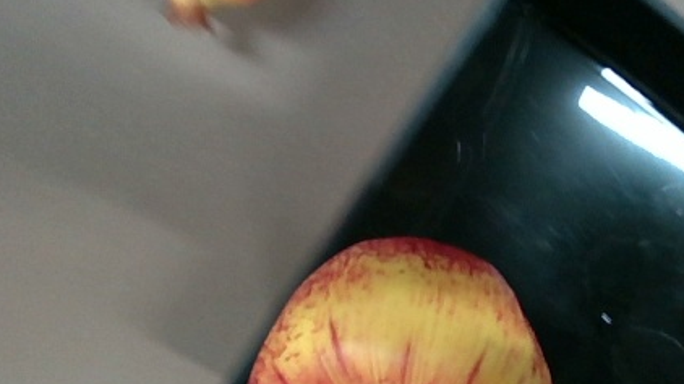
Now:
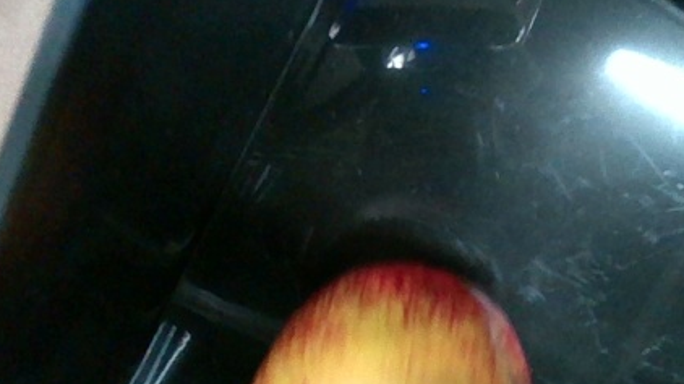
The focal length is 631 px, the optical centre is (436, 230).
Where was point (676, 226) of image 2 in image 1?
[627, 210]
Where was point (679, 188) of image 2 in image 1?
[631, 188]
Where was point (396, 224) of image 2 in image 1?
[472, 199]
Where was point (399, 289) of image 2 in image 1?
moved
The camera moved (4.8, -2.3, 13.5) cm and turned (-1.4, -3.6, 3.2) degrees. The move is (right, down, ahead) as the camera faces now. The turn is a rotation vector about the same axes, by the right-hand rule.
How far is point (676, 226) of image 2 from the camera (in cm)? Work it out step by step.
Match in image 1: (627, 210)
Lens distortion: small
Without the rotation = (627, 210) rotated by (1.4, 3.6, -3.2) degrees = (670, 182)
Shift in y = 182 - 226 = -44 px
Pixels from centre = 182 - 230 = -48 px
Depth = (focal length * move down - pixels from centre * move ahead) / shift = (631 * (-2.3) - (-48) * 13.5) / (-44) = (-1451.3 - (-648)) / (-44) = -803.3 / (-44) = 18.3 cm
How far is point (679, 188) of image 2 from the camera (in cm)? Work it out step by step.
Match in image 1: (631, 188)
Lens distortion: small
Without the rotation = (631, 188) rotated by (1.4, 3.6, -3.2) degrees = (673, 159)
Shift in y = 159 - 188 = -29 px
Pixels from centre = 159 - 230 = -71 px
Depth = (focal length * move down - pixels from centre * move ahead) / shift = (631 * (-2.3) - (-71) * 13.5) / (-29) = (-1451.3 - (-958.5)) / (-29) = -492.8 / (-29) = 17.0 cm
